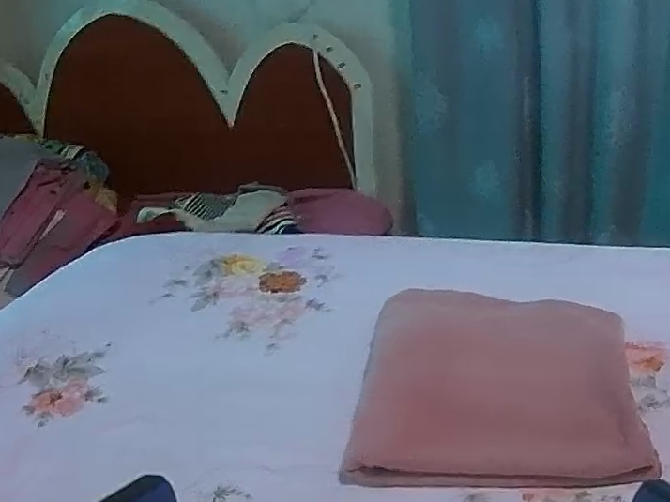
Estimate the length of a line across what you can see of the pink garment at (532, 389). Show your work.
Real span ≈ 25.1 cm
Opposite edges: (362, 387), (632, 391)
Apparent span = sqrt((632 - 362)^2 + (391 - 387)^2) = 270 px
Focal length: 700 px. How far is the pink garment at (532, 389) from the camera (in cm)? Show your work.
Distance from the camera = focal length * real span / apparent span = 700 * 25.1 / 270 = 65.1 cm
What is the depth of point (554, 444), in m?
0.568
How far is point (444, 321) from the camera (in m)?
0.727
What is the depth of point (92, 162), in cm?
174.1
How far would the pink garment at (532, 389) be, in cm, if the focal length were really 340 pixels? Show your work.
Distance from the camera = focal length * real span / apparent span = 340 * 25.1 / 270 = 31.6 cm
